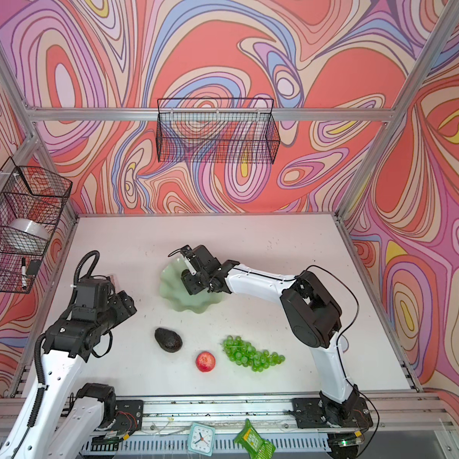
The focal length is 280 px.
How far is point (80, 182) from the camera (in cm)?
114.0
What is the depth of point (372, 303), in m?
0.98
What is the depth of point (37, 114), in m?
0.90
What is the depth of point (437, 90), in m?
0.79
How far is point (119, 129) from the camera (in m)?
0.98
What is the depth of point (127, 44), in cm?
79.7
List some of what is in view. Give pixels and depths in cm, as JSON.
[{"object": "green snack packet", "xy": [248, 433], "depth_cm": 71.2}]
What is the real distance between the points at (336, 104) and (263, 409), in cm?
97.5
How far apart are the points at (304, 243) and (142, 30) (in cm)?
91.2
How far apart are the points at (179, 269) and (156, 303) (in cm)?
14.0
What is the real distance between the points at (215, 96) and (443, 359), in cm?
101.1
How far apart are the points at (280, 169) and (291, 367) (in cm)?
72.8
